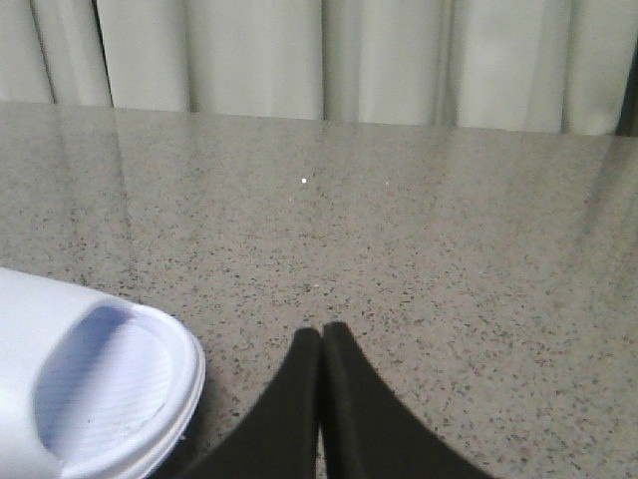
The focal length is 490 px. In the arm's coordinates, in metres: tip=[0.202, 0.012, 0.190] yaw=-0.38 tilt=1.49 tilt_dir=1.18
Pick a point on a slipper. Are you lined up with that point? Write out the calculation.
Slipper: at (103, 371)
Spot straight below the gripper: below the picture
Error right in the picture ≈ -0.083 m
Error up in the picture ≈ 0.057 m
Picture right, in the arm's axes = (cos(yaw), sin(yaw)) = (cos(-0.38), sin(-0.38)) = (0.929, -0.371)
Picture up, in the arm's axes = (-sin(yaw), cos(yaw)) = (0.371, 0.929)
Move = error right × picture right + error up × picture up = -0.083 × (0.929, -0.371) + 0.057 × (0.371, 0.929) = (-0.056, 0.084) m
New position = tip + move = (0.202, 0.012) + (-0.056, 0.084) = (0.146, 0.096) m
Distance to move = √((-0.056)² + 0.084²) = 0.101 m
Lined up (within 0.02 m)? 0.101 ≥ 0.02, so no
